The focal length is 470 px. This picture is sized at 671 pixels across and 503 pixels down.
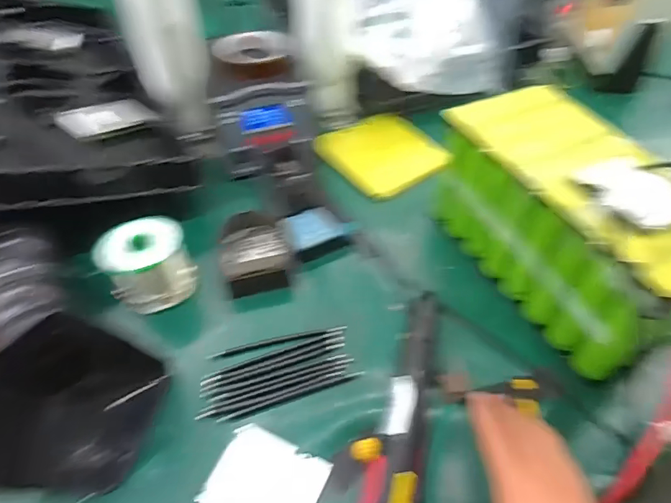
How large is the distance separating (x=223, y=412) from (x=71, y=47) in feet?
2.063

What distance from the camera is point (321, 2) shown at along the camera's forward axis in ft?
1.976

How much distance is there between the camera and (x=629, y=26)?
741 millimetres

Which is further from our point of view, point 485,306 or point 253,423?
point 485,306

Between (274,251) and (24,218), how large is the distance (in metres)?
0.267

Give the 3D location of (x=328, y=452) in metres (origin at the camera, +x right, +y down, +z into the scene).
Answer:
(-0.005, 0.168, 0.396)

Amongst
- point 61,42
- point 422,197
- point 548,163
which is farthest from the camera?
point 61,42

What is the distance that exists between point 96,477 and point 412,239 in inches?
15.01

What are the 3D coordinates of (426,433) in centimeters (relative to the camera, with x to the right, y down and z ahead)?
(7.8, 15.5, 39.8)

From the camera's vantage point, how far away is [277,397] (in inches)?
17.23

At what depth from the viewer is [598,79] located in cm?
81.2

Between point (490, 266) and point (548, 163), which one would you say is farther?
point (490, 266)

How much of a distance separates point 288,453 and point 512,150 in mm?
344

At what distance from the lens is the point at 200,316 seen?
20.52 inches

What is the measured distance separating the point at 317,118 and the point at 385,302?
31.1 cm

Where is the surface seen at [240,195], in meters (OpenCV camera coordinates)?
(-0.119, -0.070, 0.604)

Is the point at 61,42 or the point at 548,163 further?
the point at 61,42

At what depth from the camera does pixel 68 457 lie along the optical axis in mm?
394

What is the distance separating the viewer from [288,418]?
1.371 feet

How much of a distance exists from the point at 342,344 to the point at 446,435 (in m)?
0.129

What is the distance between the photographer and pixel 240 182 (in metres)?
0.610

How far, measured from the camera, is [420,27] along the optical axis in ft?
2.625

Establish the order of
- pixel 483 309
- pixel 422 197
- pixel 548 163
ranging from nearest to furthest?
pixel 548 163
pixel 483 309
pixel 422 197
